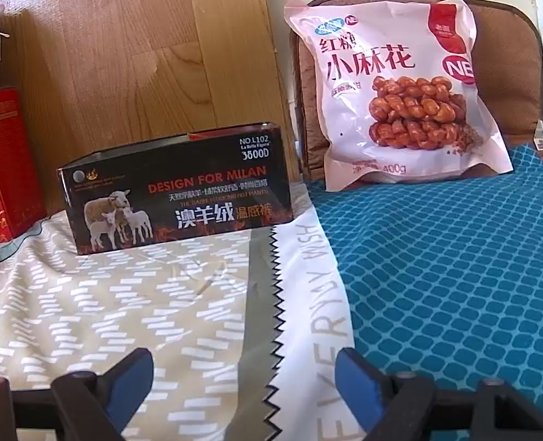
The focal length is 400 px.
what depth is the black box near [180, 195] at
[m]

approx. 0.342 m

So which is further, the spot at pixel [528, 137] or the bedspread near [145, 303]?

the spot at pixel [528, 137]

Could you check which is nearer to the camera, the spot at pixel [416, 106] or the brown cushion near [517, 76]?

the spot at pixel [416, 106]

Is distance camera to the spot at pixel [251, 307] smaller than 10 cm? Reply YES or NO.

NO

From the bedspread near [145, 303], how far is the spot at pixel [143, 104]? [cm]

approx. 33.9 cm

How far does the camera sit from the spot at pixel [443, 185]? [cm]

approx. 37.6 cm

